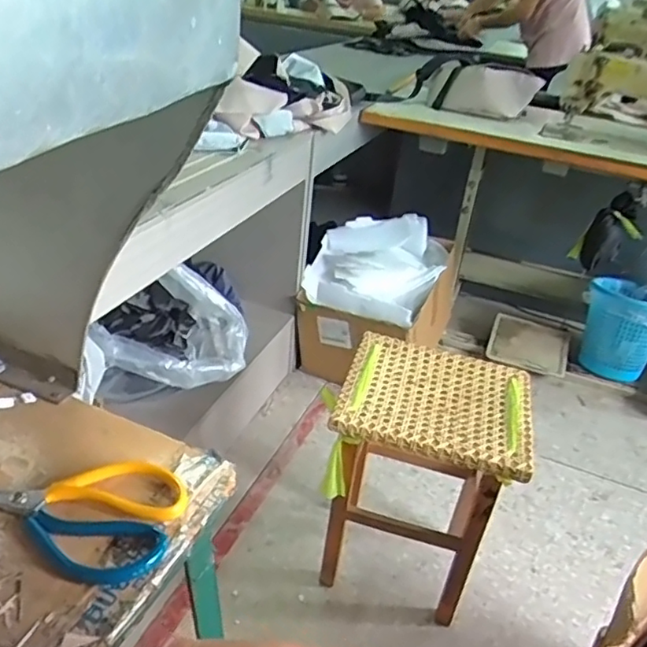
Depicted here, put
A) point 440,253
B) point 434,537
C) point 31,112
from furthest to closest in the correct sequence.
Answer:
point 440,253
point 434,537
point 31,112

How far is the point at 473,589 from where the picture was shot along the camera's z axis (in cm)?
137.8

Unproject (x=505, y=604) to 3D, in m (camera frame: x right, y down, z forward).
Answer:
(0.397, 0.614, 1.317)

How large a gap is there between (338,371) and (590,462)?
30.96 inches

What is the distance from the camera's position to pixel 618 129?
5.708 feet

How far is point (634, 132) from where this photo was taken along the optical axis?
1802 mm

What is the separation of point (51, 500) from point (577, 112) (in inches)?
68.67

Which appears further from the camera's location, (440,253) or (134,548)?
(440,253)

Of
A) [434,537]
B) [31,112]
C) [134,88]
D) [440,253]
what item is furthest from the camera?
[440,253]

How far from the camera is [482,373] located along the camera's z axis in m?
1.184

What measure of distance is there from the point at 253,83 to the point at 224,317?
1.841 feet

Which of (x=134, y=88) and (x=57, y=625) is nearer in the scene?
(x=134, y=88)

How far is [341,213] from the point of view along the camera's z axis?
279.3 centimetres

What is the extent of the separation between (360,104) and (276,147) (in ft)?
1.678

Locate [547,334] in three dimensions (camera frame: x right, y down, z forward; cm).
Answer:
(80.3, 4.1, 216.5)

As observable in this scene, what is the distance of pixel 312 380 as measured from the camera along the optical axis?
1936mm

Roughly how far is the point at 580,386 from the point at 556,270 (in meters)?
0.427

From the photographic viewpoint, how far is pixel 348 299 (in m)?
1.725

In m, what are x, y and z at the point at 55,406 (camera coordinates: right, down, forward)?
(-0.251, 0.078, 0.566)

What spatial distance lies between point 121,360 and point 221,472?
30.02 inches

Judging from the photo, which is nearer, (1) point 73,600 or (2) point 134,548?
(1) point 73,600

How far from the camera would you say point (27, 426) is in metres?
0.541

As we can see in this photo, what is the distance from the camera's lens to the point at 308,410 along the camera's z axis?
1.779 metres
